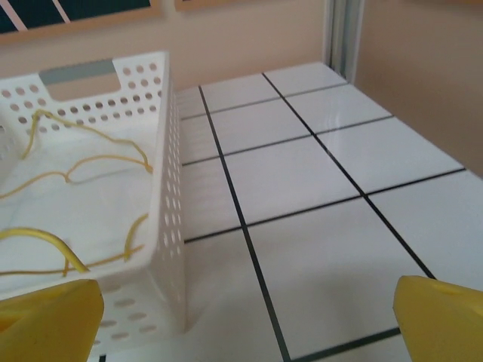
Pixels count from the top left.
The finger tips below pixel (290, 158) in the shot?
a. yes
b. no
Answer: a. yes
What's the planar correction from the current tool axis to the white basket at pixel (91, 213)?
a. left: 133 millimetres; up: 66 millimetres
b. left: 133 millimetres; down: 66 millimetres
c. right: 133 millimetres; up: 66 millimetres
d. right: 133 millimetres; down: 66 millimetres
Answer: b. left: 133 millimetres; down: 66 millimetres
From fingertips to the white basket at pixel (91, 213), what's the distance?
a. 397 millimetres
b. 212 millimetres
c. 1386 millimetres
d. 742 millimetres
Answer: b. 212 millimetres
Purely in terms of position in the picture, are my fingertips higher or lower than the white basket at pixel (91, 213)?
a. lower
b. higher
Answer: a. lower
